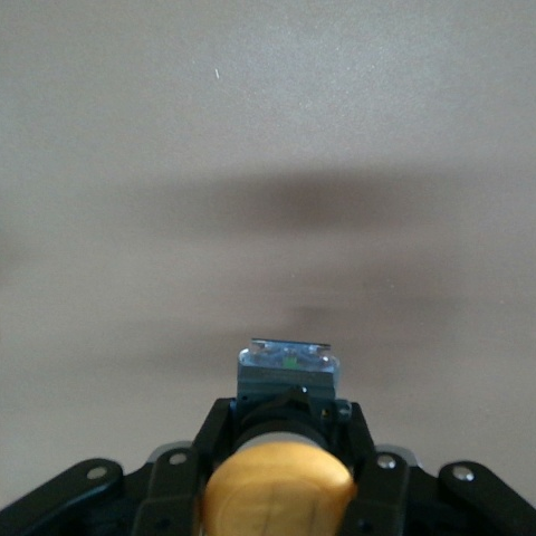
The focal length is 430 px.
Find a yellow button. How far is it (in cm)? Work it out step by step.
Pixel: (274, 488)
Edge pixels: (206, 489), (355, 489)
Span in the image = 355 - 206 = 149 px
Real span: about 3.7 cm
Distance = focal length * real span / span in the image = 430 * 3.7 / 149 = 10.7 cm
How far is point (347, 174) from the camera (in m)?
0.213
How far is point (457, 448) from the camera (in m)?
0.256
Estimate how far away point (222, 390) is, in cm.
25.0
